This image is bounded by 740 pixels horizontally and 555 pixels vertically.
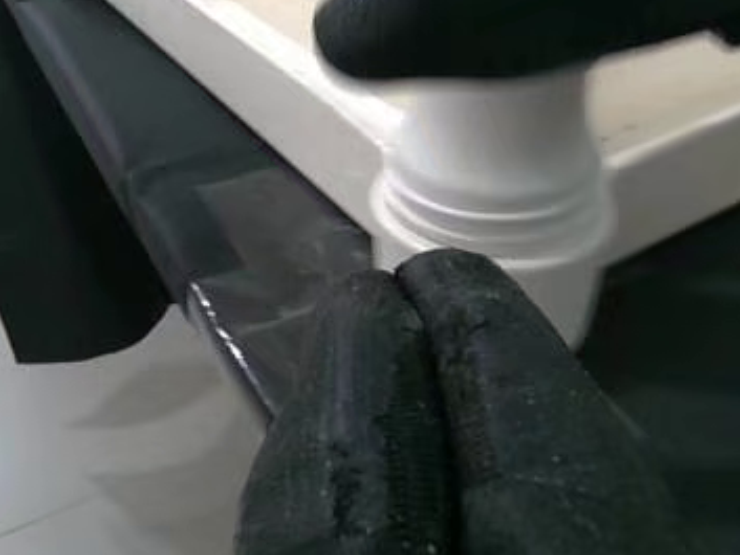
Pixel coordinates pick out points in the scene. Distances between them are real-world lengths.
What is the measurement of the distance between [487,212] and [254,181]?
4.50 inches

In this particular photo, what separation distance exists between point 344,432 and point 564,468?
1.7 centimetres

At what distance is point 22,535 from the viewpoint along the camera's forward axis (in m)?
0.871

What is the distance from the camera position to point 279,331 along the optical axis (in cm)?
21.1

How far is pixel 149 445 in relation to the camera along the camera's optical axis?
937mm

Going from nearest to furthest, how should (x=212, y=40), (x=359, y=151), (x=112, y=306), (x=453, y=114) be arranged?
1. (x=453, y=114)
2. (x=359, y=151)
3. (x=212, y=40)
4. (x=112, y=306)

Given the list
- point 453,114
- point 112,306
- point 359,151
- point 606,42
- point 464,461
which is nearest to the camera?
point 464,461

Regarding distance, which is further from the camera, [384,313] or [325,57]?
[325,57]

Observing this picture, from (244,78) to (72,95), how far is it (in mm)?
90

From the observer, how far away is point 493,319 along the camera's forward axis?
78mm

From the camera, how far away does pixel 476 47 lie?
0.109 meters

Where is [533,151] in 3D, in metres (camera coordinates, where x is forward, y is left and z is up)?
(0.162, -0.031, 0.024)

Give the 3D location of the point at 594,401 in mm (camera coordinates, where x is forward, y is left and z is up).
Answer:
(70, -18, -10)

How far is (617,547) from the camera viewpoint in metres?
0.058

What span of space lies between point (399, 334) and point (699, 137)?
0.512 ft

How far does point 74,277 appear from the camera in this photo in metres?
0.785

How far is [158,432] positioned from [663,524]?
93.5 centimetres

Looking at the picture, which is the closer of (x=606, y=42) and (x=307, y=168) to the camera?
(x=606, y=42)

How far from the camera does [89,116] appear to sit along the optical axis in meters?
0.307

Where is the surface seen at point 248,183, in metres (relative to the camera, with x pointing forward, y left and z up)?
(0.262, 0.037, 0.029)

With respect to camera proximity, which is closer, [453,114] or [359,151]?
[453,114]

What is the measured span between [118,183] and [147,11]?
0.317 ft

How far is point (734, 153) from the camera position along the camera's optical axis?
0.718 ft
